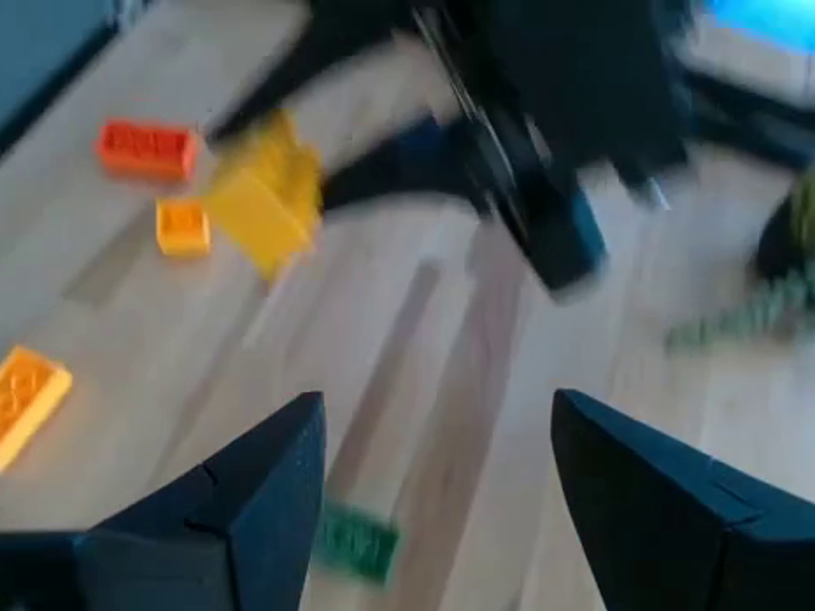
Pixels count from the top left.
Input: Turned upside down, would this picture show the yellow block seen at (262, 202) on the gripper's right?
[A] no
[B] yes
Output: B
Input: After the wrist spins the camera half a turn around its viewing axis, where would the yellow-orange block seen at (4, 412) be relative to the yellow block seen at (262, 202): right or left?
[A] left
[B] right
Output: B
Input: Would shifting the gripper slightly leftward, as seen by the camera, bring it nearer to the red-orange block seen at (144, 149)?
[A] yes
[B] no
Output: A
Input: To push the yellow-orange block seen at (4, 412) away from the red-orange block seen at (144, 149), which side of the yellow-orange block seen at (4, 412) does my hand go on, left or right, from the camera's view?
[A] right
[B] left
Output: A
